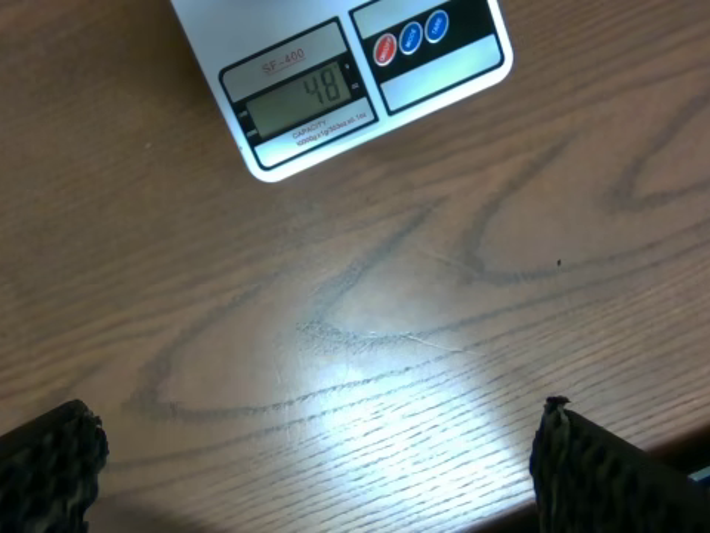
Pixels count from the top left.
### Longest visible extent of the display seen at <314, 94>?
around 5.1cm

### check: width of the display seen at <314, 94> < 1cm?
no

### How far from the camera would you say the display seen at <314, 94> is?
around 24.9cm

